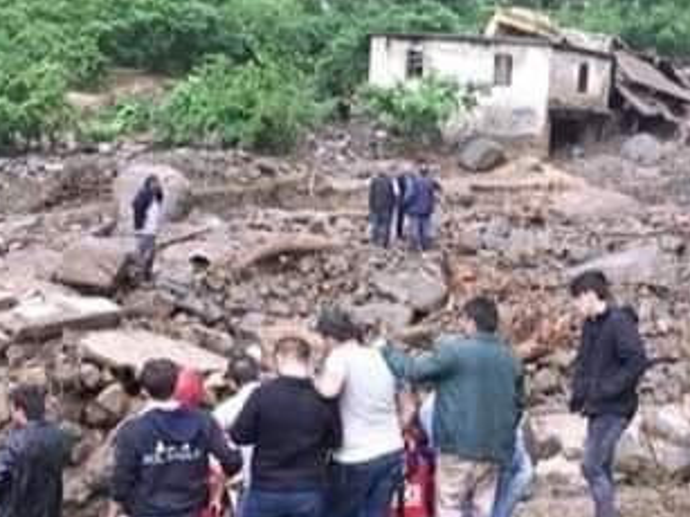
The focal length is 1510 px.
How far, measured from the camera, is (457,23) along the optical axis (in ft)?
153

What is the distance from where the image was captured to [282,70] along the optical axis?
127 ft

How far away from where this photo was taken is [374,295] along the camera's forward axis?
20071mm

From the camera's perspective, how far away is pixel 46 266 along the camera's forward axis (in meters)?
18.7

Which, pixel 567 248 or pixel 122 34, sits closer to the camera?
pixel 567 248

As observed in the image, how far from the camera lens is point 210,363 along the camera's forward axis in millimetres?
15793

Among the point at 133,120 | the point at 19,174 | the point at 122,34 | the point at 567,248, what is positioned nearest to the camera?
the point at 567,248

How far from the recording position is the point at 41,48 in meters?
39.2

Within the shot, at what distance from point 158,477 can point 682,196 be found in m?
29.2

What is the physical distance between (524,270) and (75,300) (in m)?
7.62

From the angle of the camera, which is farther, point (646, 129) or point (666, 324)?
point (646, 129)

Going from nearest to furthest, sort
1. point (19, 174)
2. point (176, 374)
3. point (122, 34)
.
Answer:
point (176, 374), point (19, 174), point (122, 34)

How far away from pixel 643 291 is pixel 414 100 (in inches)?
658

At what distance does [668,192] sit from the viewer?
3583cm

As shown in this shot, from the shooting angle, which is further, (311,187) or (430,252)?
(311,187)

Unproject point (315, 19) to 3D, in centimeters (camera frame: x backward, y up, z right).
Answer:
(-4661, 742, -90)

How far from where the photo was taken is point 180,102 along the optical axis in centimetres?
3469

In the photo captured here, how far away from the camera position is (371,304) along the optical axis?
64.7ft

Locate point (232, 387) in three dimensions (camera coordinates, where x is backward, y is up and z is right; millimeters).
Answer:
(-15058, -1275, -1106)

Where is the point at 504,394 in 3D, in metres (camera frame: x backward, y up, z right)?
(-8.25, -0.74, 0.87)

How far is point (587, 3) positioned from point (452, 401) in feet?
192

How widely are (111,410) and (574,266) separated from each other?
9.46 metres

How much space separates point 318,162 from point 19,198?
8429 mm
